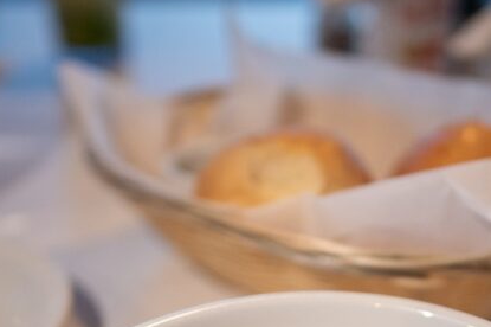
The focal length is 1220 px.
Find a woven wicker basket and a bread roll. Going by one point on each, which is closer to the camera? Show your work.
Woven wicker basket: pixel (322, 267), depth ≈ 50.4 cm
Bread roll: pixel (279, 168), depth ≈ 57.4 cm
Comparison: 50.4 < 57.4
Answer: woven wicker basket
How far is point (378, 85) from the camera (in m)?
0.669
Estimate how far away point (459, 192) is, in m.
0.494
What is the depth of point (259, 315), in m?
0.442
